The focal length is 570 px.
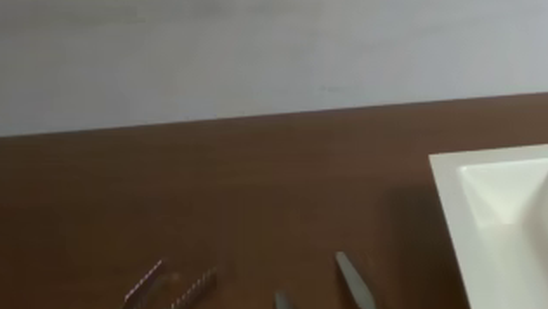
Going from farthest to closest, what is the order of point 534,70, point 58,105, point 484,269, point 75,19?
point 58,105
point 75,19
point 534,70
point 484,269

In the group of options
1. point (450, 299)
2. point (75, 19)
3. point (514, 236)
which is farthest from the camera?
point (75, 19)

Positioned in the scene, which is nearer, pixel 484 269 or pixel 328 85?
pixel 484 269

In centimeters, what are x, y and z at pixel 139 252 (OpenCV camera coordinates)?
(-9.8, 7.4, 44.6)

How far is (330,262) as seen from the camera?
392 mm

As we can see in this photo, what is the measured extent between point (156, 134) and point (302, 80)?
166mm

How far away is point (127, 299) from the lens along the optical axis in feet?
1.306

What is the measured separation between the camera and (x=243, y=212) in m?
0.470

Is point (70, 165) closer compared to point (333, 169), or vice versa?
point (333, 169)

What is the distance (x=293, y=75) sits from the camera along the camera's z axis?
0.612 meters

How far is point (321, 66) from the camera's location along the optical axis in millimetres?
604

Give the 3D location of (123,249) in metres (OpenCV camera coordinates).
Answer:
(-0.110, 0.072, 0.452)

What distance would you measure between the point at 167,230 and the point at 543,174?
29.1 cm

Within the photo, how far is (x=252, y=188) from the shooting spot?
50.3 centimetres

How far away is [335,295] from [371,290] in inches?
0.94

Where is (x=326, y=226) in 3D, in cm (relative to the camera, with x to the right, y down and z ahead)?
(4.1, 5.5, 43.1)

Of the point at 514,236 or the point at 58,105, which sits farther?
the point at 58,105

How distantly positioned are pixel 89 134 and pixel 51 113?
4.5cm

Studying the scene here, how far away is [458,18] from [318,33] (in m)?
0.146

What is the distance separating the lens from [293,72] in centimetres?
61.1

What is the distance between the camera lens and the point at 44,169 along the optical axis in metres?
0.602

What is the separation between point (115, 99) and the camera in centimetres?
65.1

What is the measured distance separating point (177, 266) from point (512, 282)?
0.768ft
